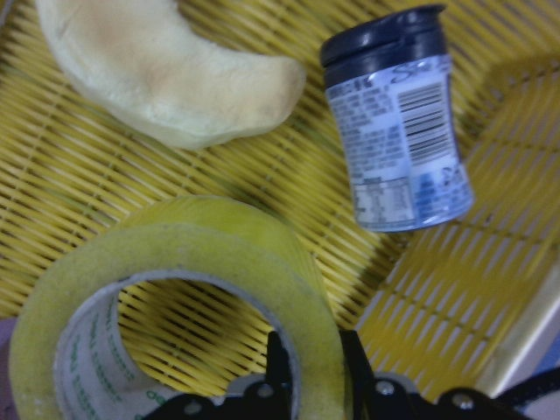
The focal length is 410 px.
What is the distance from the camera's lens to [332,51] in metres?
0.15

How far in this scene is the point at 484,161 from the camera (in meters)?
0.19

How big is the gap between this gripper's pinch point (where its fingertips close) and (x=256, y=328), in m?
0.06

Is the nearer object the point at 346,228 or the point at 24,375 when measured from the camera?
the point at 24,375

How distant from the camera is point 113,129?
0.19m

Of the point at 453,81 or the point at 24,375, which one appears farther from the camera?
the point at 453,81

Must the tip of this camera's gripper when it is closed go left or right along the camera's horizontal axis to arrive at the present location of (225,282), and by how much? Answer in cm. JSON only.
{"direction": "left", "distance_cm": 3.0}

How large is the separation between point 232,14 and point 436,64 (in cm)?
9.2

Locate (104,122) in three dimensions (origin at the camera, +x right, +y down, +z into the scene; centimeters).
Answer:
(-8.2, -4.2, 18.9)

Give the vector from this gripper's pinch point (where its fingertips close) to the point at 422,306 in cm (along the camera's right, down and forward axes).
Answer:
(5.3, -1.3, 2.9)

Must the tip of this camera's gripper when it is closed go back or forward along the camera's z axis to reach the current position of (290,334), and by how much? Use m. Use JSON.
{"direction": "back", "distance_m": 0.030}

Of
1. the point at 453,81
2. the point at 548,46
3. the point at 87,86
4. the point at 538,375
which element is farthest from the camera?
the point at 453,81

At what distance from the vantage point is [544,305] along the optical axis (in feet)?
0.46

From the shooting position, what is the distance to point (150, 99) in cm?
15.0

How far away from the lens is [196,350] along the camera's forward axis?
0.21 metres

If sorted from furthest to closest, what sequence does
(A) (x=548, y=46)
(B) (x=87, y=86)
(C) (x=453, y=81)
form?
(C) (x=453, y=81)
(A) (x=548, y=46)
(B) (x=87, y=86)

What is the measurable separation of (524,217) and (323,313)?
0.304ft

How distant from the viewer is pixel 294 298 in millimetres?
129

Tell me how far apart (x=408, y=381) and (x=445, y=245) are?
88 millimetres

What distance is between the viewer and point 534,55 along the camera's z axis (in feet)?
0.58

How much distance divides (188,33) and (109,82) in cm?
3.6

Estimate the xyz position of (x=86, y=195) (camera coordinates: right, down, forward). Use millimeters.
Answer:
(-94, -8, 195)

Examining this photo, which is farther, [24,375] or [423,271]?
[423,271]

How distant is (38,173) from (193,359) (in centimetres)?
12.1

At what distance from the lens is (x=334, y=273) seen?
21.0 cm

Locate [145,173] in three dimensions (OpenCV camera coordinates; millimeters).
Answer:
(-65, -18, 195)

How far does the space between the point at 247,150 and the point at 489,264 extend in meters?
0.12
